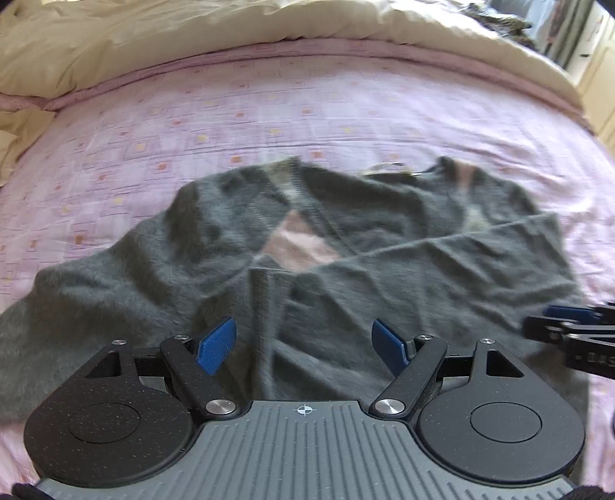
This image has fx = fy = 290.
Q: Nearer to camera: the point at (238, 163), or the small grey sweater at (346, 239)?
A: The small grey sweater at (346, 239).
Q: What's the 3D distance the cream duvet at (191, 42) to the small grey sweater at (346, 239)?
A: 0.448 m.
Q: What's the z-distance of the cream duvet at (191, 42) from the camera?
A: 0.365 m.
